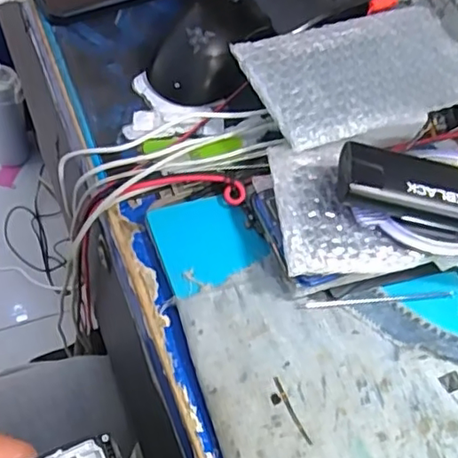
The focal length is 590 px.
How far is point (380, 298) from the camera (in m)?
0.39
